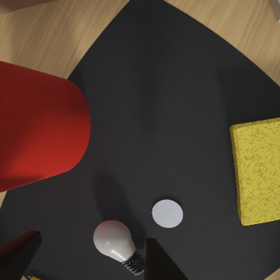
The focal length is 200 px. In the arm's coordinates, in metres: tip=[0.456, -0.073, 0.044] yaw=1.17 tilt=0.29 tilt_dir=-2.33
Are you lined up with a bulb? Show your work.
Bulb: at (118, 245)
Going straight down, the gripper lands at: (120, 212)
Gap right in the picture ≈ 0.008 m
Gap up in the picture ≈ -0.015 m
Picture right, in the arm's axes = (cos(yaw), sin(yaw)) = (cos(1.17), sin(1.17)) = (0.390, 0.921)
Picture up, in the arm's axes = (-sin(yaw), cos(yaw)) = (-0.921, 0.390)
Move = gap right · picture right + gap up · picture up = 0.008 · (0.390, 0.921) + (-0.015) · (-0.921, 0.390) = (0.017, 0.002) m
Goal = tip + move = (0.456, -0.073) + (0.017, 0.002) = (0.473, -0.071) m
Distance to move = √(0.017² + 0.002²) = 0.017 m
Lined up (within 0.02 m)? 0.017 < 0.02, so yes
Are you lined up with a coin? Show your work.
Coin: at (167, 213)
Going straight down, the gripper lands at: (120, 212)
Gap right in the picture ≈ 0.040 m
Gap up in the picture ≈ 0.004 m
Picture right, in the arm's axes = (cos(yaw), sin(yaw)) = (cos(1.17), sin(1.17)) = (0.390, 0.921)
Picture up, in the arm's axes = (-sin(yaw), cos(yaw)) = (-0.921, 0.390)
Move = gap right · picture right + gap up · picture up = 0.040 · (0.390, 0.921) + 0.004 · (-0.921, 0.390) = (0.012, 0.038) m
Goal = tip + move = (0.456, -0.073) + (0.012, 0.038) = (0.468, -0.035) m
Distance to move = √(0.012² + 0.038²) = 0.040 m
Lined up (within 0.02 m)? 0.040 ≥ 0.02, so no
